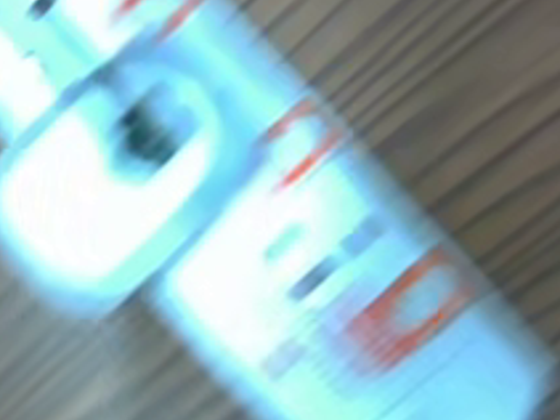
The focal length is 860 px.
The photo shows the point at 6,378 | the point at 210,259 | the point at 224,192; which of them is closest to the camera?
the point at 224,192

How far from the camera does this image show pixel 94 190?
21.3cm

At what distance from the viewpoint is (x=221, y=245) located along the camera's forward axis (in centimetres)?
23.8

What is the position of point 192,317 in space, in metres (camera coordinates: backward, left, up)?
(-0.244, 0.025, -0.031)

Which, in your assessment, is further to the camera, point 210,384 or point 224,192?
point 210,384

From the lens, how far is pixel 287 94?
9.75 inches

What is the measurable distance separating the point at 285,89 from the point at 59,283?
3.25 inches

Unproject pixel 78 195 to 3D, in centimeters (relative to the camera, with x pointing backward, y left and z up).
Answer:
(-21.5, 5.1, 0.4)

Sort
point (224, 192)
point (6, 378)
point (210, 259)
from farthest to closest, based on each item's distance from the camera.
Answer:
point (6, 378)
point (210, 259)
point (224, 192)

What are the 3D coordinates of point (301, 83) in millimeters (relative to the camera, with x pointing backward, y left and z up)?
(-267, -5, 37)

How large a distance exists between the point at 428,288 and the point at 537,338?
0.04m

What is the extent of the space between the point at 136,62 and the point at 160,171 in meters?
0.03

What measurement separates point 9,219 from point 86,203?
0.02 meters

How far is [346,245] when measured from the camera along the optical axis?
0.24 m

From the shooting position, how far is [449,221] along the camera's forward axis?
0.881 feet

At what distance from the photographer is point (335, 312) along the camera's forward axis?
0.795ft

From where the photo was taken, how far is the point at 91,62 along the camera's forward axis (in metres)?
0.23

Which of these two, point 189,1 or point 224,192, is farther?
point 189,1

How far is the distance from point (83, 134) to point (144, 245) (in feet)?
0.11

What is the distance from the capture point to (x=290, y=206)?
0.24m

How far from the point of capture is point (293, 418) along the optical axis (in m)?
0.24

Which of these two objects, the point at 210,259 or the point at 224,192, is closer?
the point at 224,192

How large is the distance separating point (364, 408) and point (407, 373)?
15 mm
